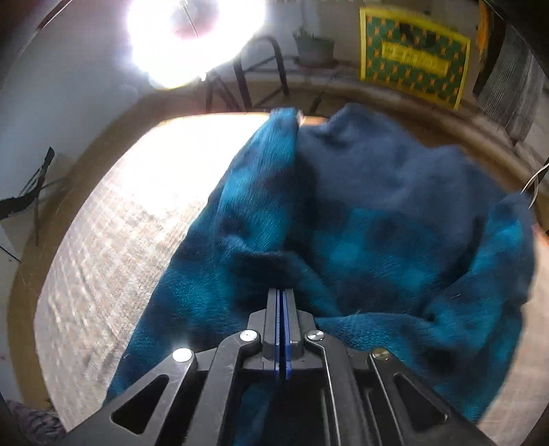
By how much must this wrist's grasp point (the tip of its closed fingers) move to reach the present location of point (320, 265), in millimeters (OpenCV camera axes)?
(30, -17, 14)

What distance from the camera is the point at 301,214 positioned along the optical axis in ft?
0.511

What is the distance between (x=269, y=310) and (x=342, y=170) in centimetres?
13.8

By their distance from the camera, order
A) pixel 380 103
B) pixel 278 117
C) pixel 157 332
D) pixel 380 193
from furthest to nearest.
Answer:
pixel 380 103 > pixel 278 117 > pixel 380 193 > pixel 157 332

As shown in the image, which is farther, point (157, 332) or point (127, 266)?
point (127, 266)

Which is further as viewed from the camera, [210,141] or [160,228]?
[210,141]

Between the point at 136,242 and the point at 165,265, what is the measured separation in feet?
0.217

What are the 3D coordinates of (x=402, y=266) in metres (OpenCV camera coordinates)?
(0.087, 0.020, 0.126)

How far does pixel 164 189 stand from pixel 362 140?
0.801ft

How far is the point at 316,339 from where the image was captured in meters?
0.077

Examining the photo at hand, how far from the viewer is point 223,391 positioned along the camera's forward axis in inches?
1.95

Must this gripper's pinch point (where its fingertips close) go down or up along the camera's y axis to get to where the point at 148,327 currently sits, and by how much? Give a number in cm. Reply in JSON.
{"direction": "down", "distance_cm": 2.5}

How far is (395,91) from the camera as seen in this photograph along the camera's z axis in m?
0.457

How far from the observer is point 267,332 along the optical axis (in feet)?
0.268

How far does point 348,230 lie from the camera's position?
0.151m

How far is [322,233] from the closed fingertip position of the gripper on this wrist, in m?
0.058

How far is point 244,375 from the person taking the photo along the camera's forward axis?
6.6cm

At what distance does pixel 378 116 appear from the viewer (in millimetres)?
193

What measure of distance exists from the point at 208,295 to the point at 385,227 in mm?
133

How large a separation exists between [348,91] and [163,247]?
1.094 metres

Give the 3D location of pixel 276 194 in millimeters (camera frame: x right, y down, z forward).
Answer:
(0, -29, 140)

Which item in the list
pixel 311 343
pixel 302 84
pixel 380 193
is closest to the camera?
pixel 311 343

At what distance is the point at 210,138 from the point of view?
0.927ft

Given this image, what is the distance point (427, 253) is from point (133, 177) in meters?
0.405

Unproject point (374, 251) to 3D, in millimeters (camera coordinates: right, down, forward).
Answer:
(69, 10, 136)

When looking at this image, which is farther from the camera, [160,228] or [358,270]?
[160,228]

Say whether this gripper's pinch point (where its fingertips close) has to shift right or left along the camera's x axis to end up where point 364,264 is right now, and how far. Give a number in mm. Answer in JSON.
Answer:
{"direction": "right", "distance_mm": 59}
